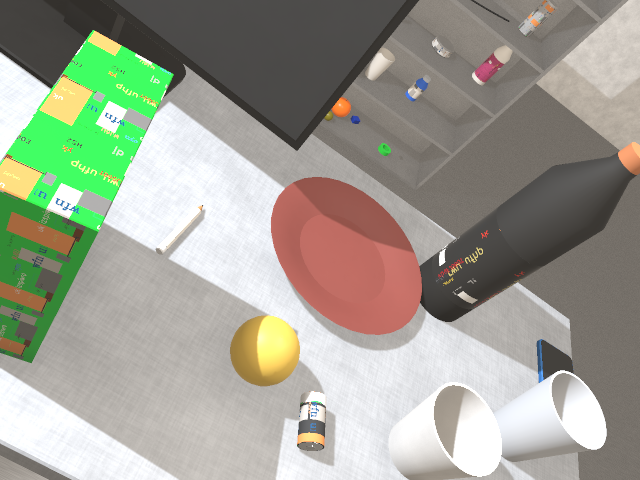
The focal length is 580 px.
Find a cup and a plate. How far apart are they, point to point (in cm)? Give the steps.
Cup: pixel (456, 432), depth ≈ 62.2 cm
Plate: pixel (346, 255), depth ≈ 72.8 cm
Offset in the image plane ≈ 22.0 cm
Depth offset = 72.8 - 62.2 = 10.6 cm
Straight-line distance = √(offset in the image plane² + depth offset²) = √(22.0² + 10.6²) = 24.4 cm
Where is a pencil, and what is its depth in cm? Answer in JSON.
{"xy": [179, 230], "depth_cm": 60.3}
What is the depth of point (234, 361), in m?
0.532
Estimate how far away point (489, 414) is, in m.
0.598
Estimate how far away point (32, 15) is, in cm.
64.7
